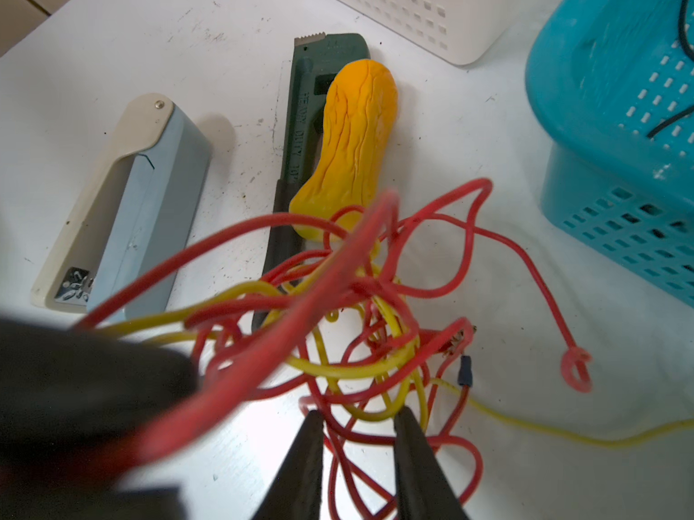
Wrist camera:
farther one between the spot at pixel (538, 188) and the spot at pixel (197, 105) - The spot at pixel (197, 105)
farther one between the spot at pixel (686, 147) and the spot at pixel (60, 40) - The spot at pixel (60, 40)
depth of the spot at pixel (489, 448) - 15.8cm
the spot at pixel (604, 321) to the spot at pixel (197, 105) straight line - 33.2cm
